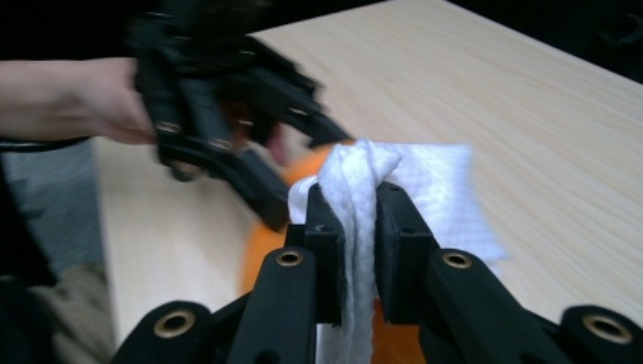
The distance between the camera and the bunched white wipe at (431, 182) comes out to 10.9 cm.
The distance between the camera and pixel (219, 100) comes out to 19.8 cm.
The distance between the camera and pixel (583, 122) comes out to 35.3 cm.
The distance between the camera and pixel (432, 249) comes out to 7.2 cm.
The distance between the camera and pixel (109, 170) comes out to 31.7 cm.
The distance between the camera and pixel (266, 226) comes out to 14.8 cm.
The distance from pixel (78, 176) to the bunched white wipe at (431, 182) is 151.5 cm.
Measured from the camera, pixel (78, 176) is 126.7 cm away.
